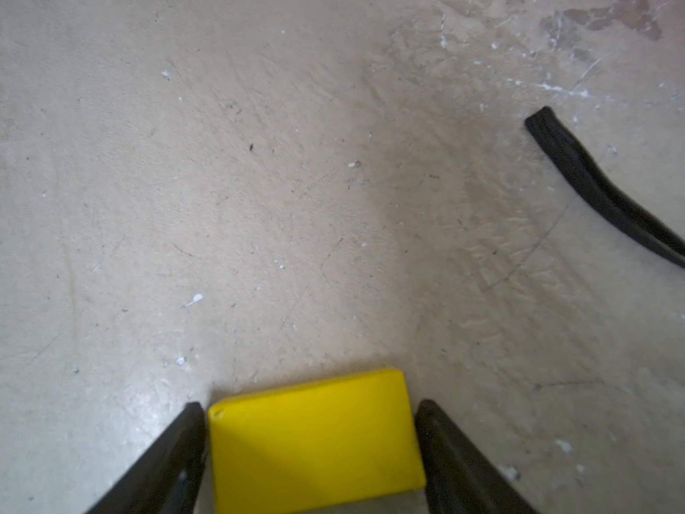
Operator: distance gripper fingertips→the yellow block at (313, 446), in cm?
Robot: 1.0
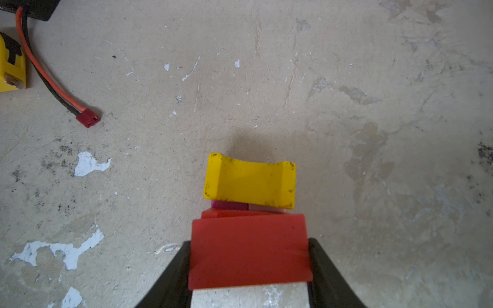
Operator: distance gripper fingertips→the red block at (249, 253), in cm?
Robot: 1.8
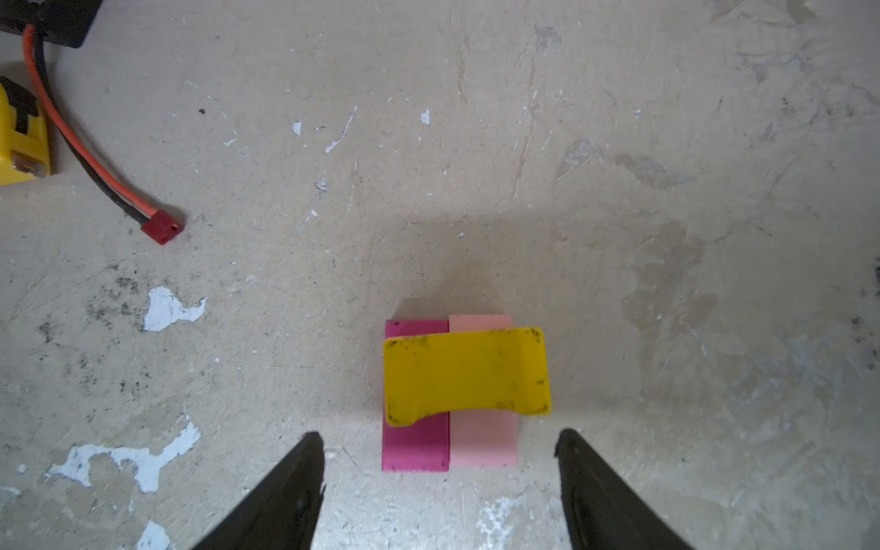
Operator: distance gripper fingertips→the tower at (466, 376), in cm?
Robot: 2.5
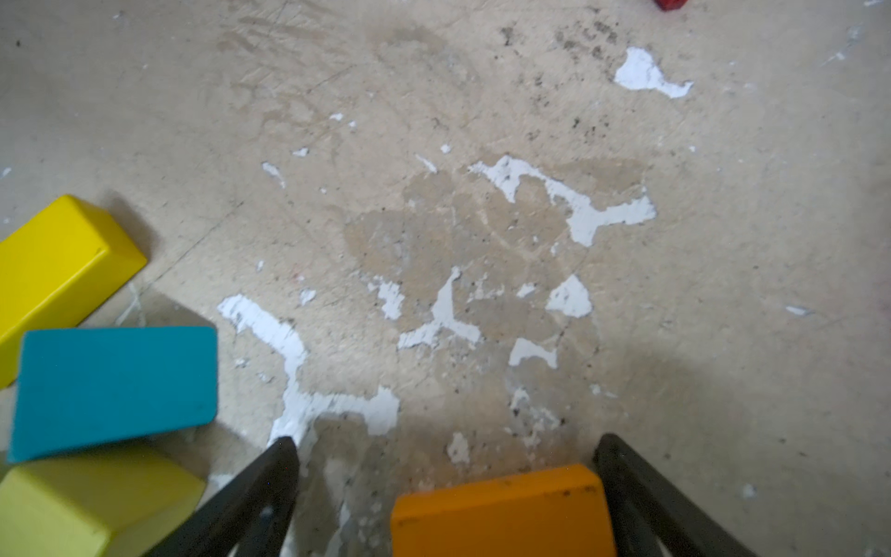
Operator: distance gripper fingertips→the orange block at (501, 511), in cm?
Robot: 2.2
